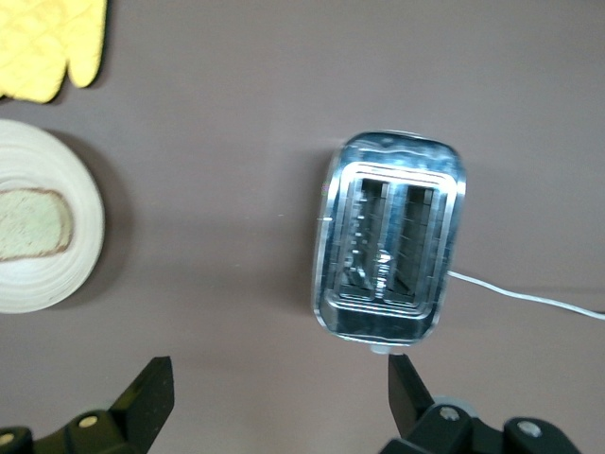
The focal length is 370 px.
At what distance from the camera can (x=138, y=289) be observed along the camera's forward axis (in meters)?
0.61

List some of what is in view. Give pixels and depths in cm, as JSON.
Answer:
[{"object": "toaster", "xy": [392, 246], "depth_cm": 42.2}]

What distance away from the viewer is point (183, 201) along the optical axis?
0.59 meters

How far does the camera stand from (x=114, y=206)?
59.9 centimetres

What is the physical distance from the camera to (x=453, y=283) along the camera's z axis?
60.4 centimetres

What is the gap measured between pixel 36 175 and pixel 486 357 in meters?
0.79

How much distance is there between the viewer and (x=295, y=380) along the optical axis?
0.63 m

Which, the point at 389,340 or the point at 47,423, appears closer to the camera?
the point at 389,340

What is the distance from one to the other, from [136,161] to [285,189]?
0.24m

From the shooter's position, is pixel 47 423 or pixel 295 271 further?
pixel 47 423

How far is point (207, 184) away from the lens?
59.1 centimetres

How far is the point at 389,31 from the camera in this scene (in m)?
0.56

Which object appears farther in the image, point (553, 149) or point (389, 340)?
point (553, 149)

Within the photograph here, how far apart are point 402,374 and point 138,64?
2.014ft

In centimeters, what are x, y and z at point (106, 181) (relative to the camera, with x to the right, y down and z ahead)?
(-32.4, -7.7, 59.4)

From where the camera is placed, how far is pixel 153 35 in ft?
1.85

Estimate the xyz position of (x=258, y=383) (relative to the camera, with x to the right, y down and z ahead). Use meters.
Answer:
(-0.080, 0.268, 0.630)

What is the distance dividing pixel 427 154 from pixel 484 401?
47.5cm
